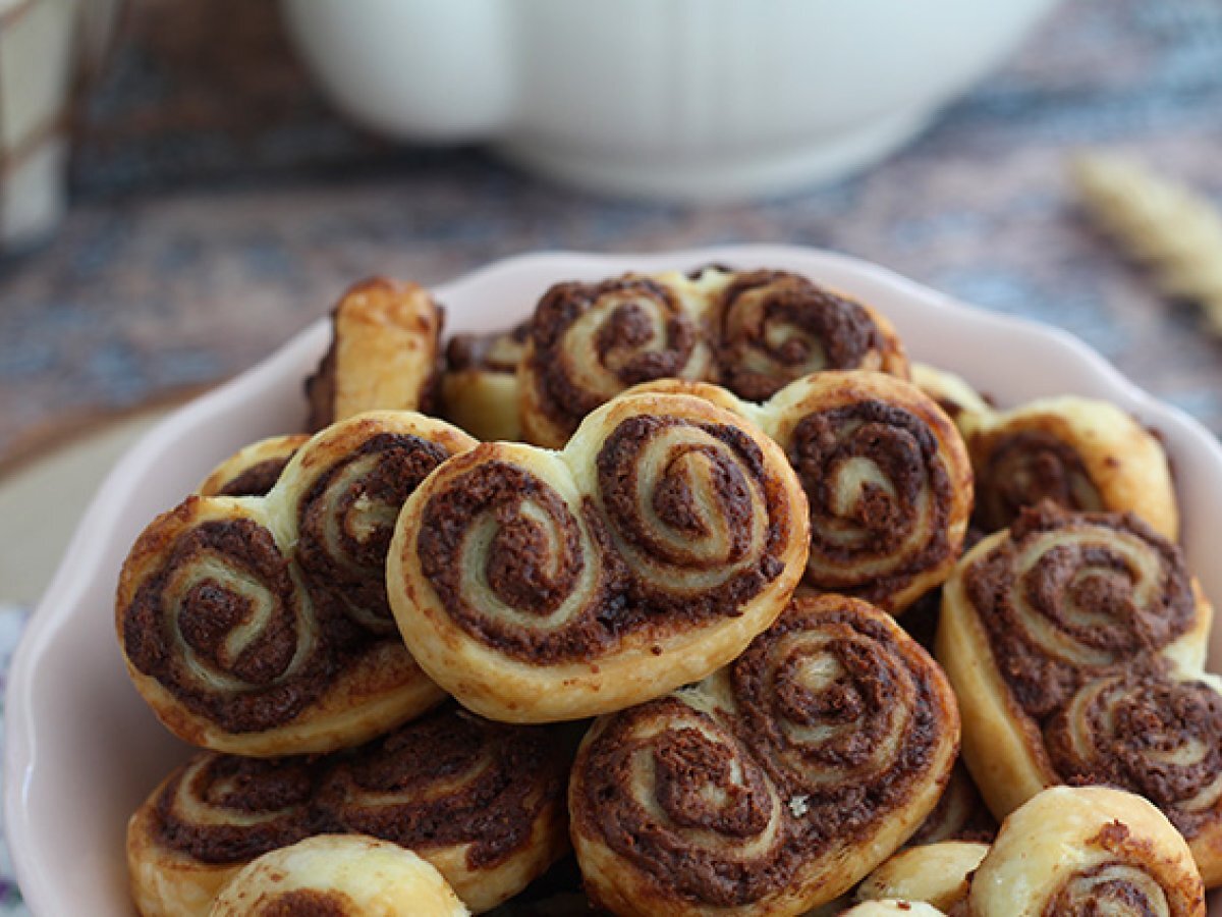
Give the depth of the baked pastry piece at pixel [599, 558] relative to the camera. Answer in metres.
It's 0.335 metres away.
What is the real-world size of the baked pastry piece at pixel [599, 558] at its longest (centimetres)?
Roughly 5.8 centimetres.
